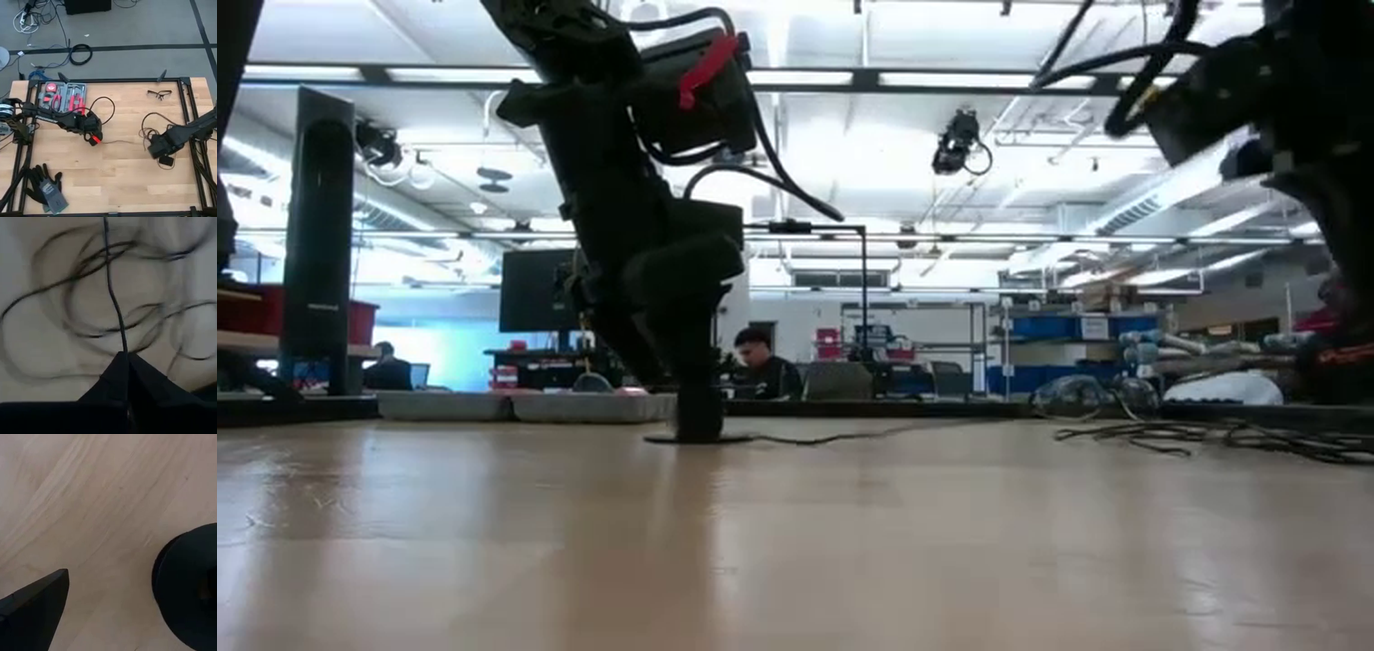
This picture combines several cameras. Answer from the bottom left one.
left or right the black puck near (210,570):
Right
